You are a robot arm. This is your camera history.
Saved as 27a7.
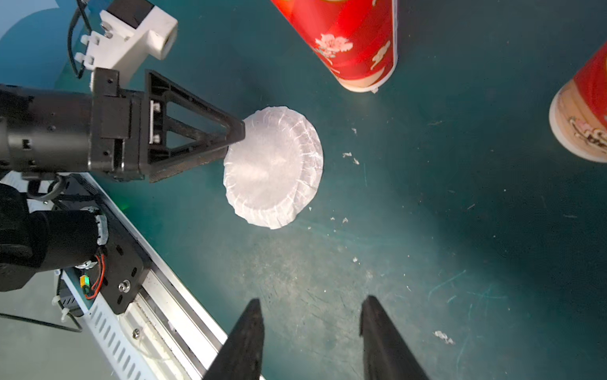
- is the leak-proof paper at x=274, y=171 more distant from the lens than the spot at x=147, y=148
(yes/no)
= yes
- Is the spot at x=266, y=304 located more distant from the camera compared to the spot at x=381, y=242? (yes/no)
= yes
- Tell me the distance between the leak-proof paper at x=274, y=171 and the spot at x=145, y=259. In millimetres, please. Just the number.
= 185
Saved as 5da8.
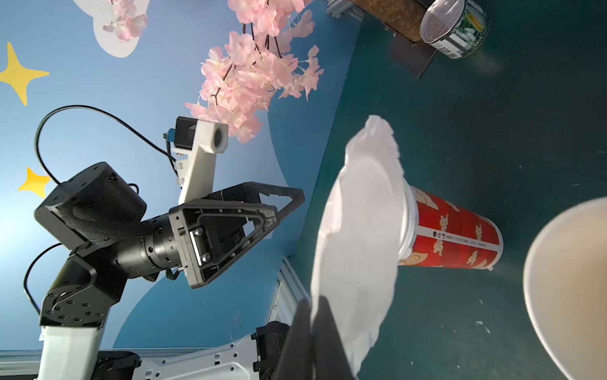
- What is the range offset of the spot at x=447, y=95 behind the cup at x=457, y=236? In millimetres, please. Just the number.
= 149
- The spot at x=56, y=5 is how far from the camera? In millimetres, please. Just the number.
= 508
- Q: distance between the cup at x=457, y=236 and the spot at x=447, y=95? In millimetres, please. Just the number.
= 250
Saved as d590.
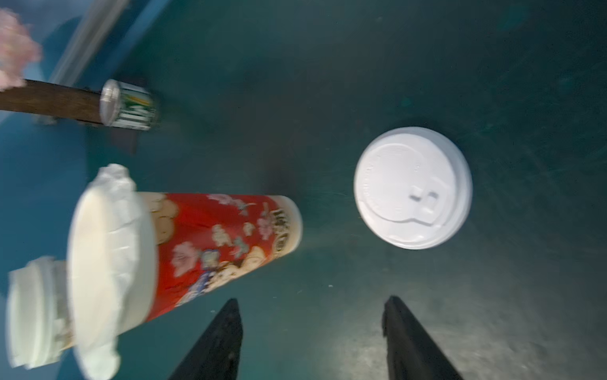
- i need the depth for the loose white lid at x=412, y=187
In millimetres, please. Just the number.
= 204
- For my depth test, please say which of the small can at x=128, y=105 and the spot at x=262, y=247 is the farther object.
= small can at x=128, y=105
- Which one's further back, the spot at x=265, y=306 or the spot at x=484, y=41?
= spot at x=265, y=306
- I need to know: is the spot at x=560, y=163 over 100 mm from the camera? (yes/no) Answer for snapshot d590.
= yes
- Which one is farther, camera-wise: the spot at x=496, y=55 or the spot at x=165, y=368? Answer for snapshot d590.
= spot at x=165, y=368
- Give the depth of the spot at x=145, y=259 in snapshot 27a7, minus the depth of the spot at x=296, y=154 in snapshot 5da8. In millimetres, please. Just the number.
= -443
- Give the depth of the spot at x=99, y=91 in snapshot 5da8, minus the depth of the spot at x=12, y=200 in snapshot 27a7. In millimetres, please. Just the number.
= 308
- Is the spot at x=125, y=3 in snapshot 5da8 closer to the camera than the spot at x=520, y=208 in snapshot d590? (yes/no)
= no
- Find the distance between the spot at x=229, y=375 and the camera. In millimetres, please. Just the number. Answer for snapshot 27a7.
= 68
